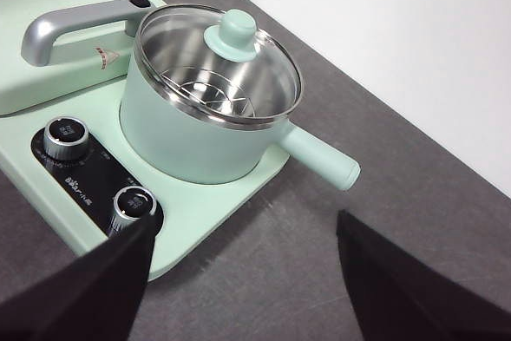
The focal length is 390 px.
> Compared to the chrome handle, does the small steamer lie to the left or the right in this wrist-camera image?
Options: right | left
right
> Looking at the picture, is the small steamer down or up from the chrome handle? Just say which.
Options: down | up
down
